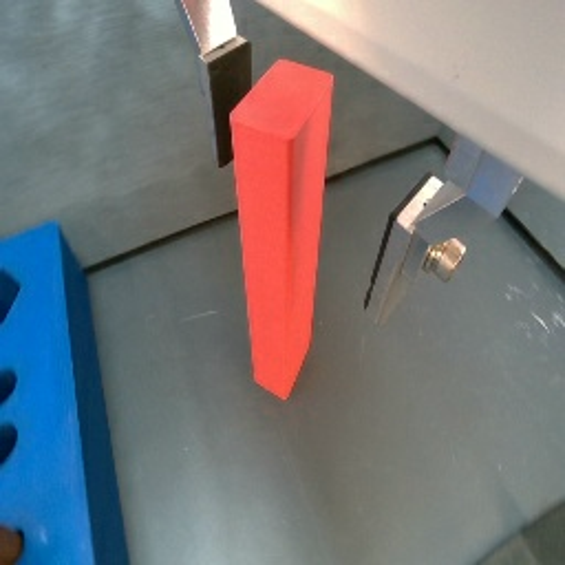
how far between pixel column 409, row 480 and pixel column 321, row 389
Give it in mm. 67 millimetres.
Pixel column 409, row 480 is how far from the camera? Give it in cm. 20.6 centimetres.
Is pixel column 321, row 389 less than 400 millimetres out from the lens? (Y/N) Y.
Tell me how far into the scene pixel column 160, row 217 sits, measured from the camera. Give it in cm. 29.6 centimetres.
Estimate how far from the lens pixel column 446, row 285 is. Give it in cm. 27.8 centimetres.
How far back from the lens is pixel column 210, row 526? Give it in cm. 19.5 centimetres.
